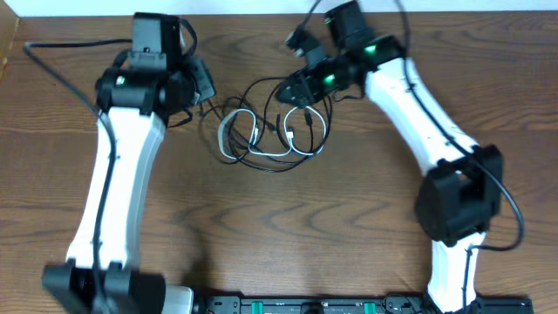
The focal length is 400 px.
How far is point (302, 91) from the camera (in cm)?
73.6
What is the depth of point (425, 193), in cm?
51.1
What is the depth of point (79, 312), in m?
0.428
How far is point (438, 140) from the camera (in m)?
0.502
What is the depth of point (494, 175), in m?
0.486
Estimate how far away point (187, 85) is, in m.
0.595
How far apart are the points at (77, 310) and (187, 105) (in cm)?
34.0
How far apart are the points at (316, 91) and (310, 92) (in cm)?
1.6
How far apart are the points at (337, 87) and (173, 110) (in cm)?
29.2
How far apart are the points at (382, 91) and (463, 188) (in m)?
0.172
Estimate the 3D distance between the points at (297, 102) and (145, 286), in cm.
43.6
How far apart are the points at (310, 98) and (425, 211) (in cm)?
29.5
